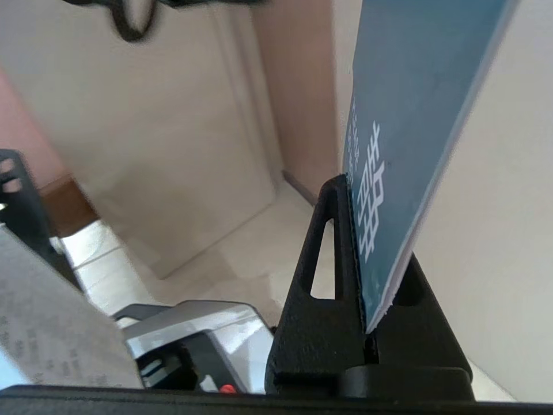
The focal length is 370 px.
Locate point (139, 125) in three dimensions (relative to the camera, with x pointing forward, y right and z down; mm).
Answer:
(763, -272, -163)

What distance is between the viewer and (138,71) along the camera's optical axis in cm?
69.3

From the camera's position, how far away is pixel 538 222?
40.5 cm

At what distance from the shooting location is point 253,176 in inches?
41.64

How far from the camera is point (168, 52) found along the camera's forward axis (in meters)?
0.700

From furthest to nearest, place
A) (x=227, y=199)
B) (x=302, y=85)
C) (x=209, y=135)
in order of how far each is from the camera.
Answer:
(x=227, y=199) > (x=209, y=135) > (x=302, y=85)

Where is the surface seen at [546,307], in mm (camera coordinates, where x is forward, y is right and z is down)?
(479, 386, 144)

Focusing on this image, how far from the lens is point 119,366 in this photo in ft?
1.354

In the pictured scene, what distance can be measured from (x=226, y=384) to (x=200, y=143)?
0.524m

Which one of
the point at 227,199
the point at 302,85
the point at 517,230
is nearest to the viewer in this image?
the point at 517,230

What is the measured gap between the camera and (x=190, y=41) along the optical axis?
0.711 m

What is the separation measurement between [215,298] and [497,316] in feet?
2.424

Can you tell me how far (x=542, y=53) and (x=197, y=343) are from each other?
2.463ft

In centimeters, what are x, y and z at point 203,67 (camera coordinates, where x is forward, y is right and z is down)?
(76.0, -14.5, -28.2)

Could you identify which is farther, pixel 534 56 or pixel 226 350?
pixel 226 350

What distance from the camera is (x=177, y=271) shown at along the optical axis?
3.814 feet

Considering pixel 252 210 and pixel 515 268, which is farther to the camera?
pixel 252 210

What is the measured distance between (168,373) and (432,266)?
575 mm

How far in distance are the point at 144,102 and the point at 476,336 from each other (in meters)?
0.811

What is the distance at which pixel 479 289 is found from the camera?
59.2 cm

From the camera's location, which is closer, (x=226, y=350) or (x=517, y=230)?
(x=517, y=230)

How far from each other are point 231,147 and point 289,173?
0.243 meters

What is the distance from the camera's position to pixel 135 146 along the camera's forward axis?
31.07 inches
